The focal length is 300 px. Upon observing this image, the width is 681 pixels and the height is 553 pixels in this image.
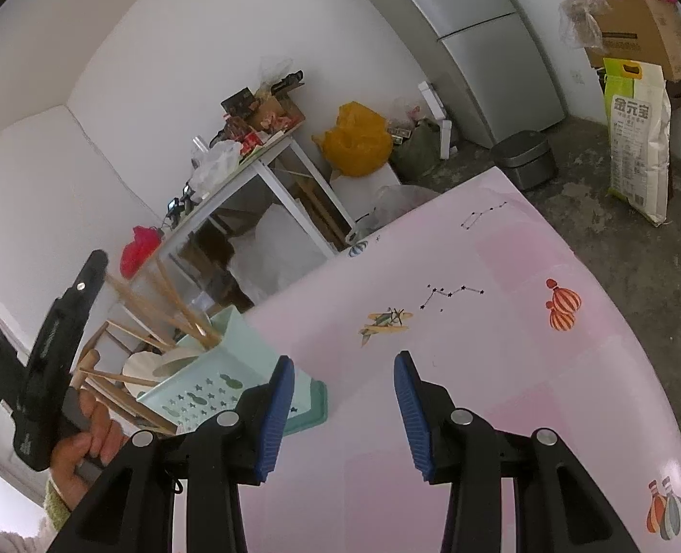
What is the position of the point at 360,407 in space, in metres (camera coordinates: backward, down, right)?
(-0.276, 0.131, 0.020)

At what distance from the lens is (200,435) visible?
0.219ft

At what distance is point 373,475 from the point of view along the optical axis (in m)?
0.210

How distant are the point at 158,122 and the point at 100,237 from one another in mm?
1024

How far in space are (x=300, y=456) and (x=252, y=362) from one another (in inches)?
4.74

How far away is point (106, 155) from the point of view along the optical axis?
6.432 feet

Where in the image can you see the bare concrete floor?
(625,242)

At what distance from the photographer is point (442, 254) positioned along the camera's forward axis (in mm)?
372

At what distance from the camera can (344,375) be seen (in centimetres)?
32.2

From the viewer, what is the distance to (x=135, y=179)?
6.939 feet

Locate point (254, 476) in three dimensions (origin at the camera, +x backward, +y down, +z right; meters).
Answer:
(-0.063, 0.053, -0.023)

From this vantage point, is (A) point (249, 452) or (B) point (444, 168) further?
(B) point (444, 168)

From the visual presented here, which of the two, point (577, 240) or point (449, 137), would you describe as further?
point (449, 137)

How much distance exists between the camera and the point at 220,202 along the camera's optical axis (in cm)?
93.8

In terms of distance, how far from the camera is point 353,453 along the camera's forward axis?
0.239 meters

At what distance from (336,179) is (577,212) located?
50.91 inches

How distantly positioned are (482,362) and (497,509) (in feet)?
0.690

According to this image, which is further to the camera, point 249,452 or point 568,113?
point 568,113
